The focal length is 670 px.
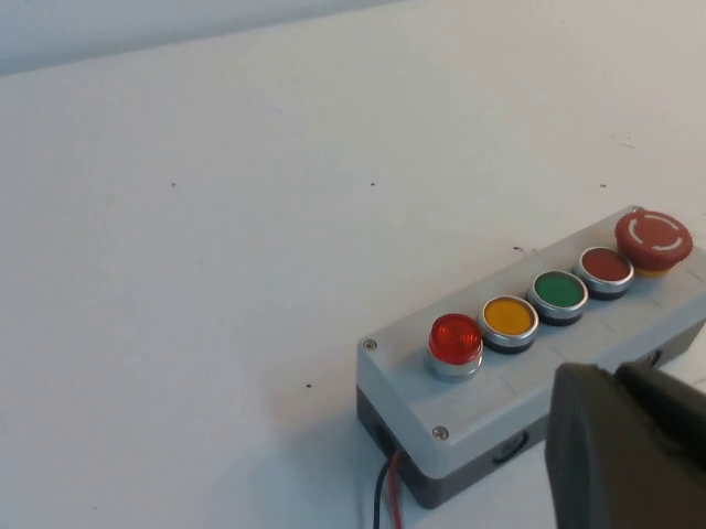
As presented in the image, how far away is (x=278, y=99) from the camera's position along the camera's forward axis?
610mm

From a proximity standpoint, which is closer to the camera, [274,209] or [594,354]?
[594,354]

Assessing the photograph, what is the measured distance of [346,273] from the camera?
1.506 ft

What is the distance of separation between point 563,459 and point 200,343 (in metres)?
0.357

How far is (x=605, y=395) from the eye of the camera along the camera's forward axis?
0.098m

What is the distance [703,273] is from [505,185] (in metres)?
0.182

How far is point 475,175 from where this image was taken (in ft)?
1.730

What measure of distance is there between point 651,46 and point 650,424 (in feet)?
2.178

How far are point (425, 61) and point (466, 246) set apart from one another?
0.255m

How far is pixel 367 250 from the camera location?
0.474 m

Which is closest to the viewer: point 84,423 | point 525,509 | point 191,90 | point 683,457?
point 683,457

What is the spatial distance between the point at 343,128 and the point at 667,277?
11.98 inches

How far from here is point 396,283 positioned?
0.451 m

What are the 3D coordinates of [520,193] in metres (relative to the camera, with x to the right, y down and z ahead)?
(0.133, -0.061, 0.511)

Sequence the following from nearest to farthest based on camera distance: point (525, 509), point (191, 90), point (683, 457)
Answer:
point (683, 457) → point (525, 509) → point (191, 90)

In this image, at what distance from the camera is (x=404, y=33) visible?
686 mm

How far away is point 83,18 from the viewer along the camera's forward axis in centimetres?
65.2

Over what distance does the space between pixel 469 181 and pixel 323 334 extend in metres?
0.186

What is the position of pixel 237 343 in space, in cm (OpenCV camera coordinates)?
(-6.8, 4.4, 42.0)

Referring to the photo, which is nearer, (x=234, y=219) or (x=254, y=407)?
(x=254, y=407)

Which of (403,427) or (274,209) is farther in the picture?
(274,209)

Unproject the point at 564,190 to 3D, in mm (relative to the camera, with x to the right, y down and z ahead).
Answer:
(167, -64, 513)

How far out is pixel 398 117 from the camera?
0.585 meters
